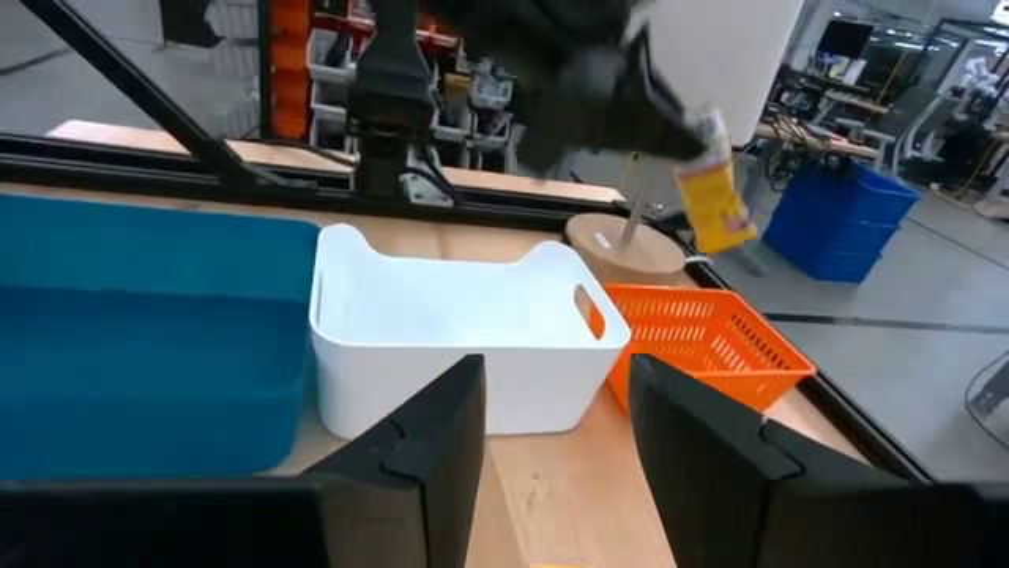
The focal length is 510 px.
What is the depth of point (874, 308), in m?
2.804
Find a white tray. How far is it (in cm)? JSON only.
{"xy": [407, 313], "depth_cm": 41.4}
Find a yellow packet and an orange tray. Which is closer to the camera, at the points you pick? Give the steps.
Yellow packet: pixel (713, 202), depth ≈ 30.1 cm
Orange tray: pixel (699, 328), depth ≈ 47.2 cm
Comparison: 30.1 < 47.2
Closer: yellow packet
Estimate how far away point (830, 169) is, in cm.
281.4
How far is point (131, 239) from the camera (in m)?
0.352
